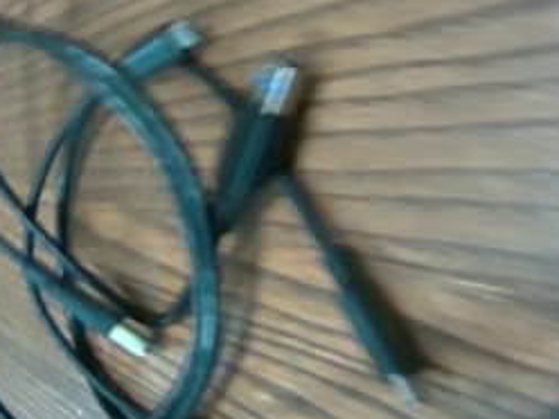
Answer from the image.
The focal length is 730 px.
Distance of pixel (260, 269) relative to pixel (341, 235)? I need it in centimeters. That's roughly 3.1 centimeters.
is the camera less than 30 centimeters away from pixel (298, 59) yes
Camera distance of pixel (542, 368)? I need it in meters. Somewhere near 0.142 meters.
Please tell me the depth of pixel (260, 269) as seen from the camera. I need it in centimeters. It's about 20.0 centimeters away.
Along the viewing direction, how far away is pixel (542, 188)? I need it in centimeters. Roughly 14.1 centimeters.
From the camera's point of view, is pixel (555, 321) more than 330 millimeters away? no
